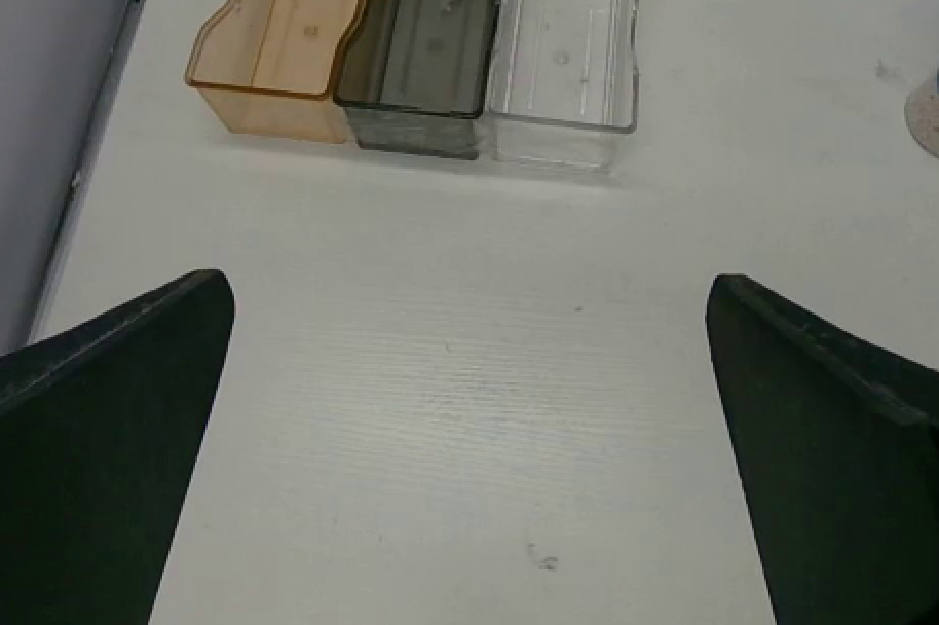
<question>Compared with the jaws, is the spot at 426,19 on the left or the right?</question>
<answer>left</answer>
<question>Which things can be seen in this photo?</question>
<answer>A white table, an orange bin, a dark grey bin, a clear bin, two black gripper fingers and part of a rounded object at the right edge.</answer>
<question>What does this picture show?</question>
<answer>A gripper's two dark fingers are held open over a white tabletop, with orange, smoky grey and clear plastic bins side by side at the far end.</answer>
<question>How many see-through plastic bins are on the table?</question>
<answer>There are three see-through plastic bins.</answer>
<question>if the hand moves 0.7 m straight ahead, does it still fall short of the spot at 426,19
(yes/no)</question>
<answer>no</answer>
